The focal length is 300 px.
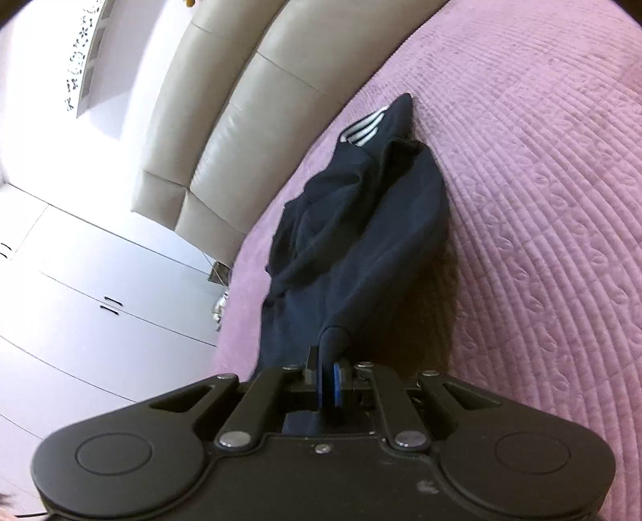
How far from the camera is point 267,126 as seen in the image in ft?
2.793

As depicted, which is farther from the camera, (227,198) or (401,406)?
(227,198)

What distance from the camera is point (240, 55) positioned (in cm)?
68.7

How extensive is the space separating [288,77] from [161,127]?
534 millimetres

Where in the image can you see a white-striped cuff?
(367, 128)

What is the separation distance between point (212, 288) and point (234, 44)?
1590 mm

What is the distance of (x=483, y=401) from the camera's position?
2.71 inches

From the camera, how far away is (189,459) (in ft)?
0.146

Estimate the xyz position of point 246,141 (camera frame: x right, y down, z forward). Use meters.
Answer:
(-0.269, -0.454, 0.897)

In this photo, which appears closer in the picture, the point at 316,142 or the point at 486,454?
the point at 486,454

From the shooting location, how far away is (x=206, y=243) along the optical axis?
1247mm

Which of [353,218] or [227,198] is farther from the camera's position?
[227,198]

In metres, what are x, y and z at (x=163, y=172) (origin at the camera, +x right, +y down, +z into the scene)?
(-0.684, -0.437, 1.051)

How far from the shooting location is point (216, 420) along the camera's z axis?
67 mm

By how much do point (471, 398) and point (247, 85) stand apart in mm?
973

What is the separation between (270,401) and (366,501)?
4.0 cm

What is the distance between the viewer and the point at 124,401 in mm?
1286

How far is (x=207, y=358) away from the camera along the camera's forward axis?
169.2cm
